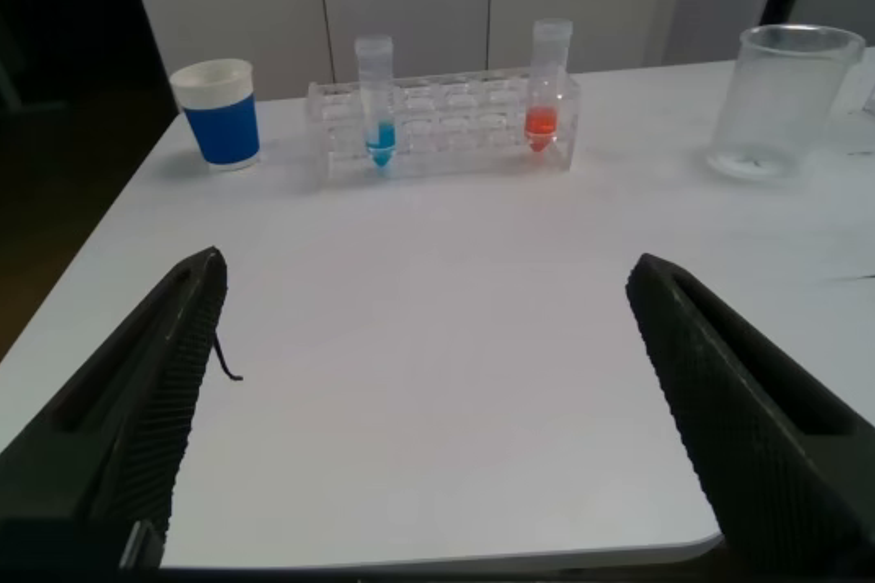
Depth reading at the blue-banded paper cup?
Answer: 47.3 cm.
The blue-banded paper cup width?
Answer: Around 6.1 cm, I'd say.
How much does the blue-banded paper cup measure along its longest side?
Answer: I'd say 10.8 cm.
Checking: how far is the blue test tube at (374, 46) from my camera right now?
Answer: Estimated at 43.8 cm.
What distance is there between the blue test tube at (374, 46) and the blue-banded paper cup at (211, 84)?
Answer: 15.2 cm or so.
